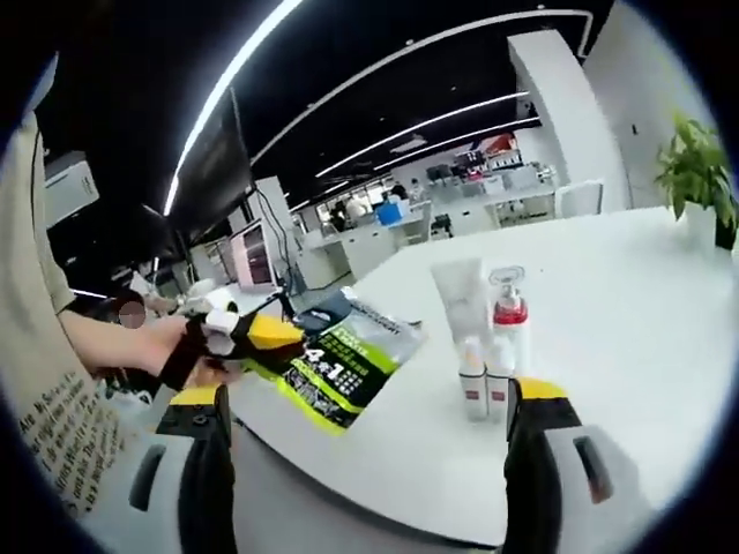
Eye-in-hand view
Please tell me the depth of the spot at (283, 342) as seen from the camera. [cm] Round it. about 20 centimetres
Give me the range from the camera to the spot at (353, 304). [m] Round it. about 0.25 metres
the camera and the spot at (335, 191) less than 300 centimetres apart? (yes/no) no
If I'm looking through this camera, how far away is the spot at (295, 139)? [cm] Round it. about 359 centimetres
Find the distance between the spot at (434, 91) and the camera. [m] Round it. about 2.92 metres
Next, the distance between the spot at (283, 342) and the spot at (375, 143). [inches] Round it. about 206 inches
